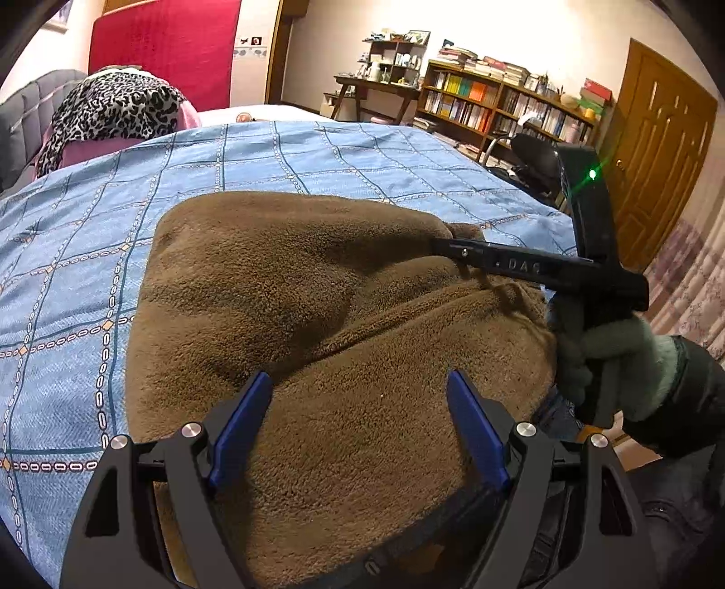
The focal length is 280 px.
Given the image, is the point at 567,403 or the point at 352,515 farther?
the point at 567,403

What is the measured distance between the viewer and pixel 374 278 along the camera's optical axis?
6.78 inches

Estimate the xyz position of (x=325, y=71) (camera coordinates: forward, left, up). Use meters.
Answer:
(3.376, 0.542, 3.674)

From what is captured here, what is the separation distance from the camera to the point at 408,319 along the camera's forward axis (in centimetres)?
15.6

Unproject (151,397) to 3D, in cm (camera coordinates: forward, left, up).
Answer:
(9.1, 9.0, -4.2)

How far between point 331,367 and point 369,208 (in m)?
0.12

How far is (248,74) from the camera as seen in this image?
98.54 inches

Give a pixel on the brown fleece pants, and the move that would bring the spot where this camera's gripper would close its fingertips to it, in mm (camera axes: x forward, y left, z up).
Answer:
(316, 318), offset (13, 22, 25)

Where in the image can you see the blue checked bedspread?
[67,253]

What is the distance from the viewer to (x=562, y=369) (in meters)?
0.16

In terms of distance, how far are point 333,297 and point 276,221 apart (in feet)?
0.19

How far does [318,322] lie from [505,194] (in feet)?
2.16

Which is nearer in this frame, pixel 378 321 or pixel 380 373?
pixel 380 373

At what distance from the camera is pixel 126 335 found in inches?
6.95

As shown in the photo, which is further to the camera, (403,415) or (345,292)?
(345,292)

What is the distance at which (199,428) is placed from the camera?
67mm

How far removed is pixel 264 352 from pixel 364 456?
6.6 centimetres

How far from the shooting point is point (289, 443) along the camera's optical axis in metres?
0.10

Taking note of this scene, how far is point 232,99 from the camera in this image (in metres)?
2.56

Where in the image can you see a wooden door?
(657, 148)
